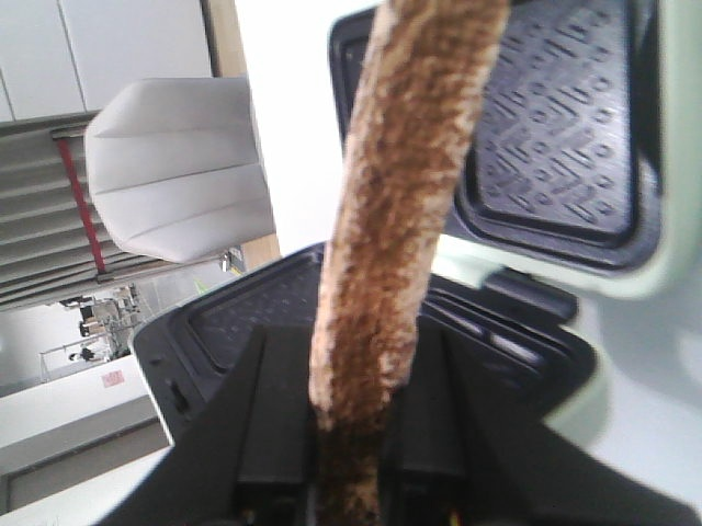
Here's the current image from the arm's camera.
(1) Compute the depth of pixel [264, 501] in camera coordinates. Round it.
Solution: 0.07 metres.
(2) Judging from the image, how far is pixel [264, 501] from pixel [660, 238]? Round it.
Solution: 0.20 metres.
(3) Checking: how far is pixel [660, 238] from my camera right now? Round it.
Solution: 0.22 metres.
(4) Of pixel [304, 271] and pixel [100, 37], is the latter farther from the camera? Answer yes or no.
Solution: Yes.
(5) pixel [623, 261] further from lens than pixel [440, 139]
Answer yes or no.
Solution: Yes.
